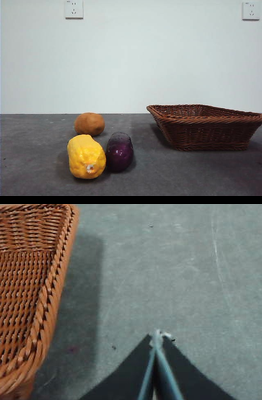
[INFO] the basket seen at <56, 294> depth (from camera): 25.2 cm
[INFO] the basket seen at <56, 294> side-to-side offset: 7.9 cm left
